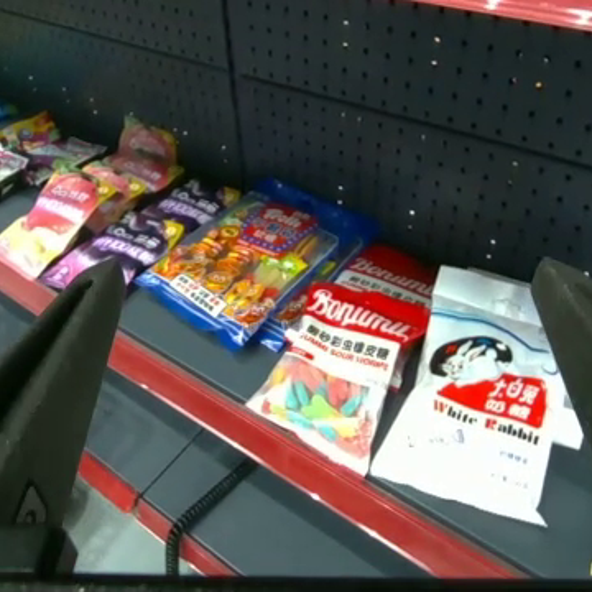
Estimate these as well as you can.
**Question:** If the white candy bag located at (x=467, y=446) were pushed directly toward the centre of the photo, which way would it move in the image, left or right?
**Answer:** left

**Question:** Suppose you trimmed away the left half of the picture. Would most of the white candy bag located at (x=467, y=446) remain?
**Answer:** yes

